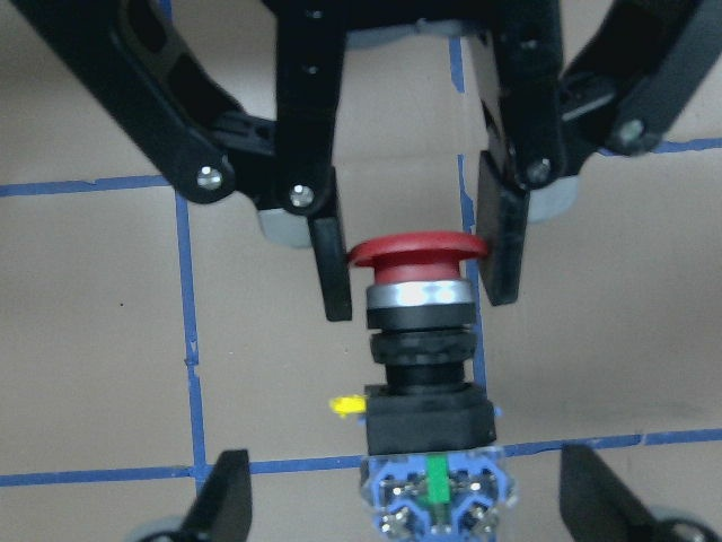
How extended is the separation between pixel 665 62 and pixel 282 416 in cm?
39.4

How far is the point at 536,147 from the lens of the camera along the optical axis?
0.378ft

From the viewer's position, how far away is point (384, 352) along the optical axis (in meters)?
0.163

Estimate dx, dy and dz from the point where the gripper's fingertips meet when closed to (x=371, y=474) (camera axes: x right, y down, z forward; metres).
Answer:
(-0.009, 0.004, -0.002)

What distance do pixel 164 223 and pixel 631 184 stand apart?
391 mm

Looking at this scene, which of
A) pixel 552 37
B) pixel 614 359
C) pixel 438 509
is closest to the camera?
pixel 552 37

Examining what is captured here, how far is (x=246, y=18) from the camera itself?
1.439 ft

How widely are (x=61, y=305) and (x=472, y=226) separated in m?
0.351

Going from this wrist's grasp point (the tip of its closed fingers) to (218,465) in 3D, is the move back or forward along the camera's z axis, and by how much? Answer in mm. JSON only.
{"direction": "back", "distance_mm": 32}

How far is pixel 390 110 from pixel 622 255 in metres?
0.227

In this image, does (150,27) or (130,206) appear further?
(130,206)

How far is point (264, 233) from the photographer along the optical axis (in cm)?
13.3

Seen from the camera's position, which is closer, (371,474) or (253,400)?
(371,474)

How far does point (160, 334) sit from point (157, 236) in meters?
0.082

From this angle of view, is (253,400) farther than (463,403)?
Yes

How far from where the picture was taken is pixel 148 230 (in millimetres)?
440

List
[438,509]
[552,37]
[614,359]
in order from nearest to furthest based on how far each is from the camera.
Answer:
[552,37] < [438,509] < [614,359]

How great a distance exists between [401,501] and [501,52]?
0.399 feet

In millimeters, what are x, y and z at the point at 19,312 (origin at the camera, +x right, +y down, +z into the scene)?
(-290, 35, 442)

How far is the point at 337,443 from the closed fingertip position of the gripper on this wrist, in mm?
294

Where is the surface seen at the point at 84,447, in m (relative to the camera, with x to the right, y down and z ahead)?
(-0.236, 0.149, 0.441)

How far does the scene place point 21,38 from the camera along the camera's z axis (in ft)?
1.446

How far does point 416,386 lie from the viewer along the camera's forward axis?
0.160m

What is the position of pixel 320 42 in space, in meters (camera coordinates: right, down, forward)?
(-0.007, -0.040, 0.092)

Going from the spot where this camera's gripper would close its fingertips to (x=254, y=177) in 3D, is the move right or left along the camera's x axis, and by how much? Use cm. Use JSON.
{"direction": "left", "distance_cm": 3.8}

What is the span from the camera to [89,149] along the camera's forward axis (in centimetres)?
44.1

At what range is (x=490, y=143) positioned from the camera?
0.134 m
